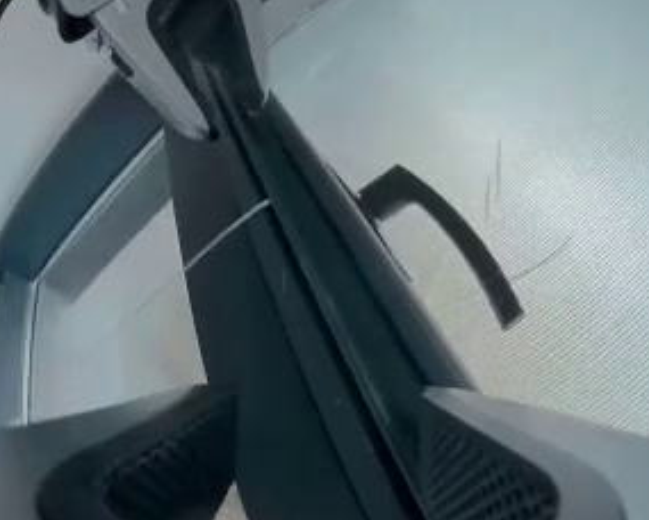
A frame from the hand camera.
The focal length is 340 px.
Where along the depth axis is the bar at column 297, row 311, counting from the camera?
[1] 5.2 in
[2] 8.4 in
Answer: [1]
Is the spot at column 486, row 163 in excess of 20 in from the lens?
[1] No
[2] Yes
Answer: [1]
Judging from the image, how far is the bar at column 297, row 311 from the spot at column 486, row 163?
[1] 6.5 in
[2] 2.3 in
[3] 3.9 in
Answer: [1]
